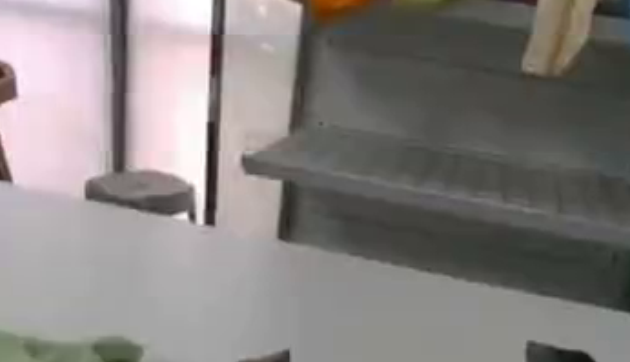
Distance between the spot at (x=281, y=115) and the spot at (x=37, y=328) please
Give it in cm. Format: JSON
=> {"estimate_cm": 137.8}
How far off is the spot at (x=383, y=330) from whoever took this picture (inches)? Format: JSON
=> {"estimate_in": 20.0}
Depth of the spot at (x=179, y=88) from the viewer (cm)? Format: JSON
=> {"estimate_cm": 196.1}
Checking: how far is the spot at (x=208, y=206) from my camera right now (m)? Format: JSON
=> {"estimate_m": 1.214}
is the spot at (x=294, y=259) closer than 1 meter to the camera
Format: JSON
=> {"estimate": true}
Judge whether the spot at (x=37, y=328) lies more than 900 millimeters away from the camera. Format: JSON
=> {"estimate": false}
